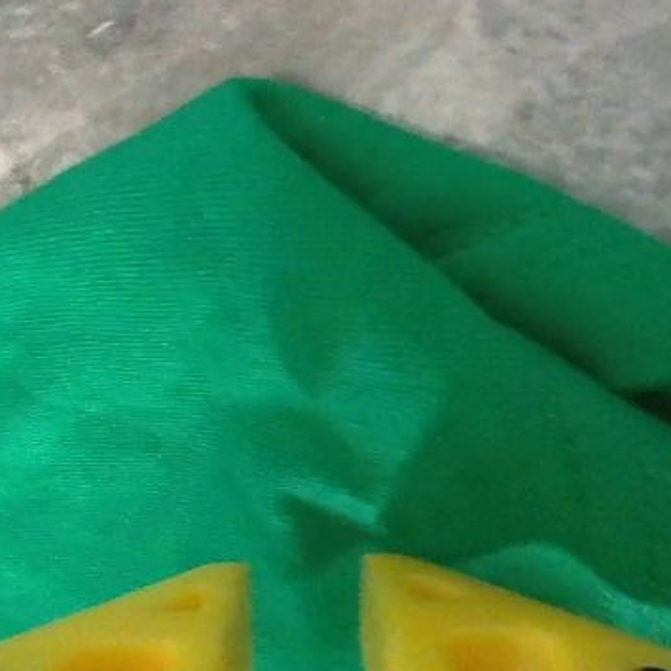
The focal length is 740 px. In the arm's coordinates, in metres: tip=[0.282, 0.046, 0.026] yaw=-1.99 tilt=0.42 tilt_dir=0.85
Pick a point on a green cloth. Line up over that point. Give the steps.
Green cloth: at (287, 336)
Going straight down, the gripper lands at: (332, 555)
Offset right in the picture ≈ -0.004 m
Offset up in the picture ≈ 0.032 m
Picture right, in the arm's axes = (cos(yaw), sin(yaw)) = (cos(-1.99), sin(-1.99)) = (-0.407, -0.913)
Picture up, in the arm's axes = (-sin(yaw), cos(yaw)) = (0.913, -0.407)
Move = offset right × picture right + offset up × picture up = -0.004 × (-0.407, -0.913) + 0.032 × (0.913, -0.407) = (0.031, -0.009) m
Goal = tip + move = (0.282, 0.046) + (0.031, -0.009) = (0.313, 0.037) m
Length of the move = √(0.031² + (-0.009)²) = 0.032 m
Lined up already (within 0.02 m)? 0.032 ≥ 0.02, so no
